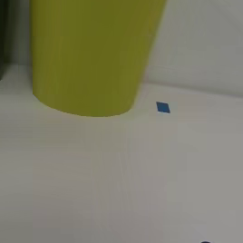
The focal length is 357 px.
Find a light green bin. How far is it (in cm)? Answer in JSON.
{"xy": [99, 11], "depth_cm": 41.0}
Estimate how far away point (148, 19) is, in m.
0.44
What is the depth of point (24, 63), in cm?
64.0
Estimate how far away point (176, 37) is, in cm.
60.0
